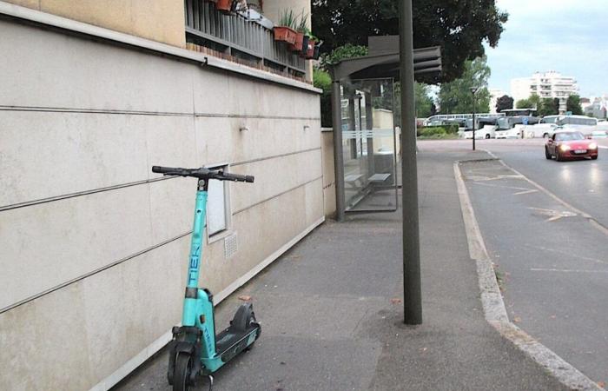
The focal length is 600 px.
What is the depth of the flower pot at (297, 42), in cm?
957.0
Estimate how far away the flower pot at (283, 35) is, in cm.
905.5
